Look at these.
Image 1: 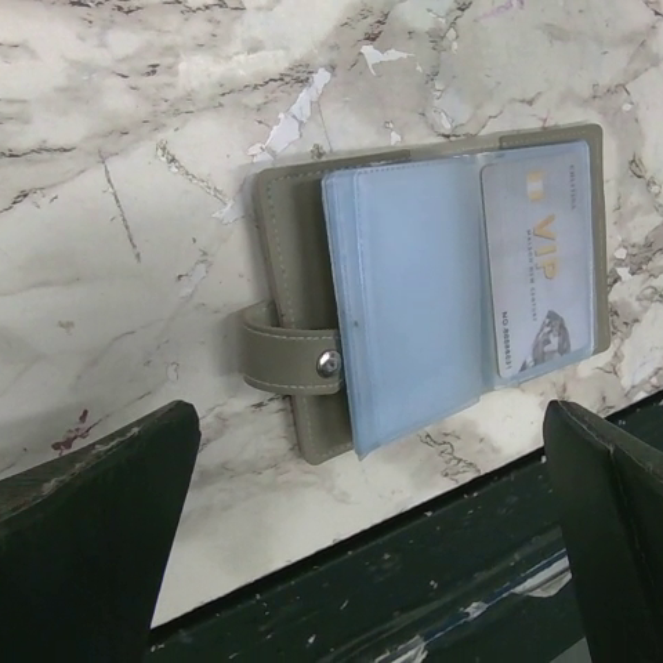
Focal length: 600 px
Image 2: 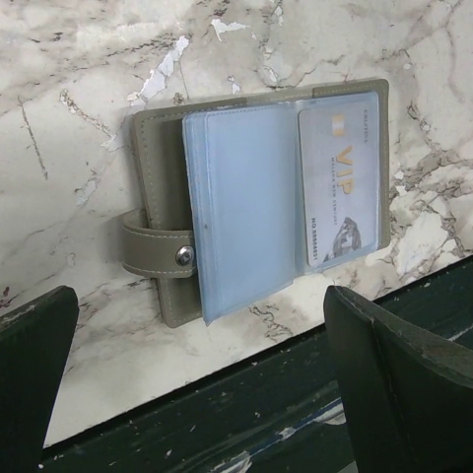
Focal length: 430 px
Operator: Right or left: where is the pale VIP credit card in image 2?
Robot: right
